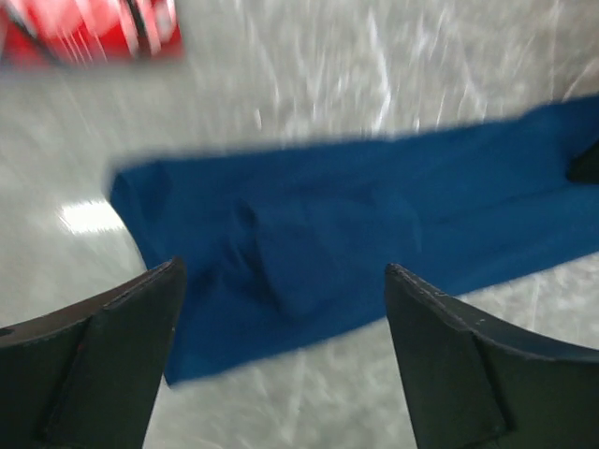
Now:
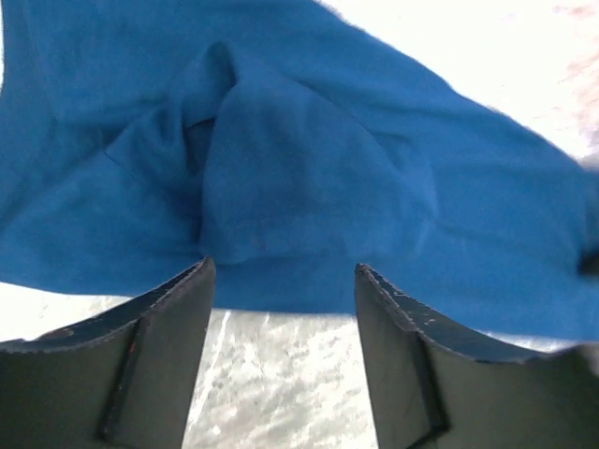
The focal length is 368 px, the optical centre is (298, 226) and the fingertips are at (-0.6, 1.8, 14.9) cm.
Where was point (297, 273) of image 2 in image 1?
[343, 306]
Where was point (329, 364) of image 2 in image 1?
[385, 391]
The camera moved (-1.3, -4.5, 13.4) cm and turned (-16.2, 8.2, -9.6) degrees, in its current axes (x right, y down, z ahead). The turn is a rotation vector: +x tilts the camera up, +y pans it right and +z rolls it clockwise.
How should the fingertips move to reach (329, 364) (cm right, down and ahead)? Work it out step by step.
Match in image 1: (385, 391)
Lens distortion: small
Corrected for the turn = (385, 391) rotated by (16.2, -8.2, 9.6) degrees = (308, 282)
Disparity in y = 282 - 364 = -82 px
Pixels from centre = 282 - 226 = 56 px
Depth = (focal length * move down - pixels from centre * move ahead) / disparity = (368 * (-4.5) - 56 * 13.4) / (-82) = (-1656 - 750.4) / (-82) = -2406.4 / (-82) = 29.3 cm
Right of the camera = (x - centre x) * depth / focal length = (329 - 298) * 29.3 / 368 = 2.5 cm
Down from the camera = (y - centre y) * depth / focal length = (364 - 226) * 29.3 / 368 = 11.0 cm
From the fingertips = (right, down, depth) - fingertips = (2.5, 11.0, 29.3) - (-0.6, 1.8, 14.9) = (3.1, 9.2, 14.4) cm
Between the fingers? no
